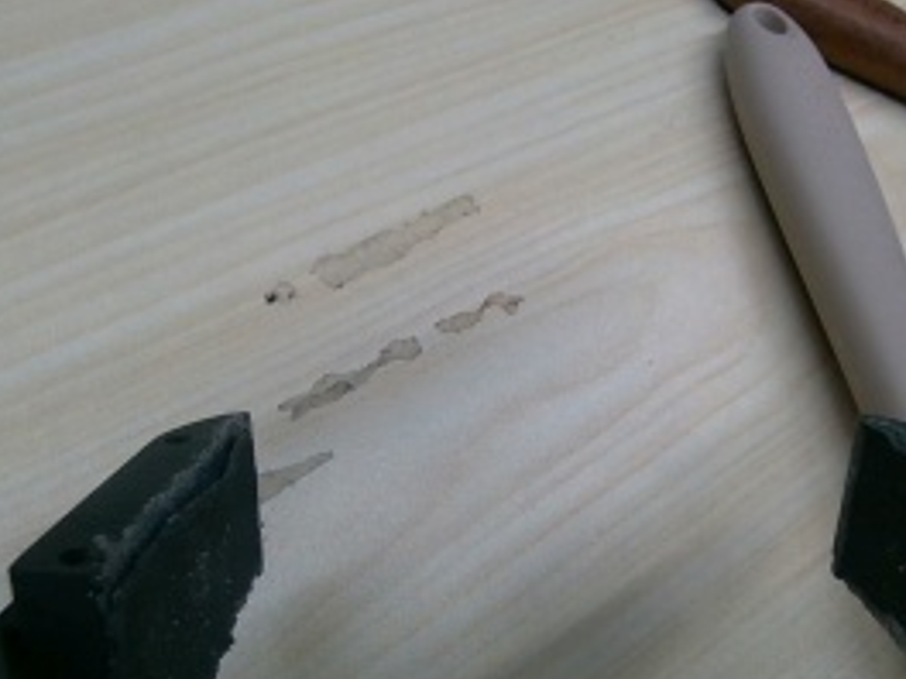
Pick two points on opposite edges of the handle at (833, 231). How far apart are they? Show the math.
Actual span ~ 2.1 cm
Endpoints: (790, 250), (888, 209)
Span in the image = sqrt((888 - 790)**2 + (250 - 209)**2) = 106 px
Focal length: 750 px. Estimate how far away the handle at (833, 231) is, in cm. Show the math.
Depth = focal length * actual span / span in the image = 750 * 2.1 / 106 = 14.9 cm
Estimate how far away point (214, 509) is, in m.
0.081
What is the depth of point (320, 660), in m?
0.117
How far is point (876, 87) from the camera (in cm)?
19.1
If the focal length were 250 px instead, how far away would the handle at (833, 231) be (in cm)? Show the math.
Depth = focal length * actual span / span in the image = 250 * 2.1 / 106 = 5.0 cm
